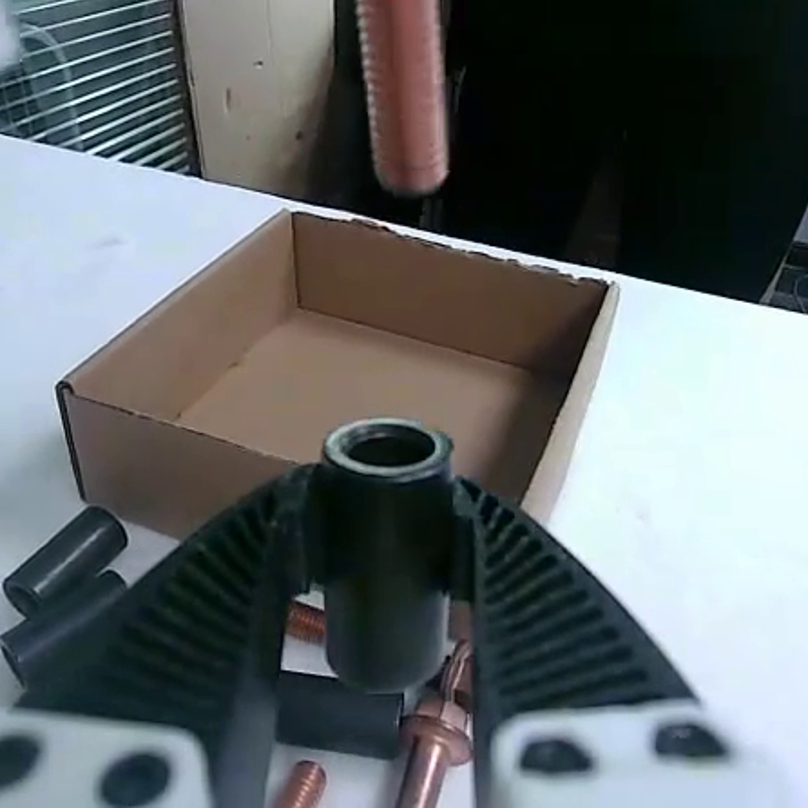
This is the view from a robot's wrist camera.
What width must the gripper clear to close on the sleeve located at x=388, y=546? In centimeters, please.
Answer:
2.0
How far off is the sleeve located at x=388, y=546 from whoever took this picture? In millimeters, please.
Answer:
118
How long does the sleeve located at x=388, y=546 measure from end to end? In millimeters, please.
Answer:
43
